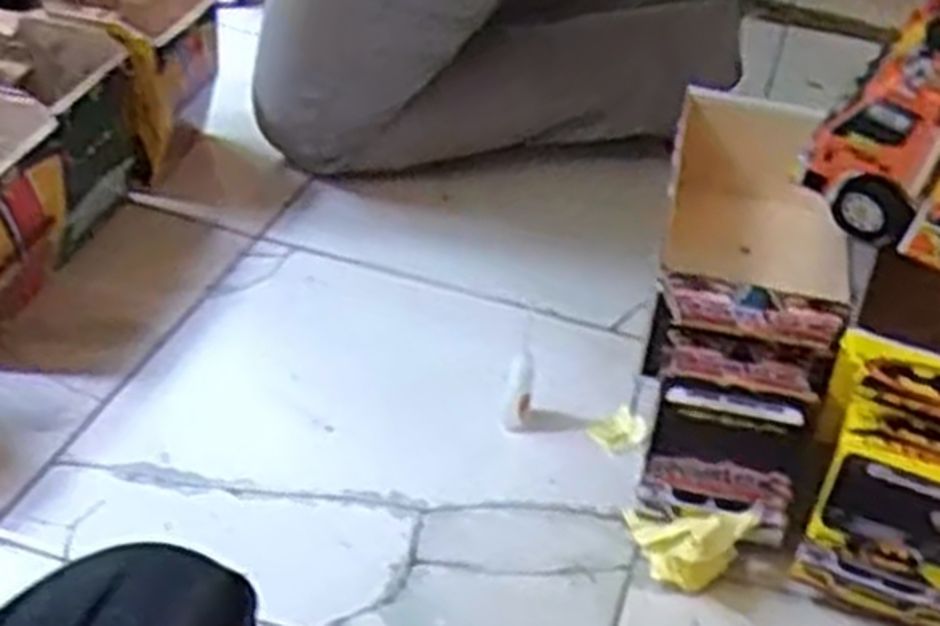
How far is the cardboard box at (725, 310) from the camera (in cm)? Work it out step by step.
Edge pixels: (765, 102), (703, 589)
Actual span ~ 36.1 cm
Apparent span = sqrt((765 - 703)**2 + (589 - 102)**2) = 491 px
Focal length ~ 1200 px
Depth = focal length * actual span / apparent span = 1200 * 36.1 / 491 = 88.2 cm
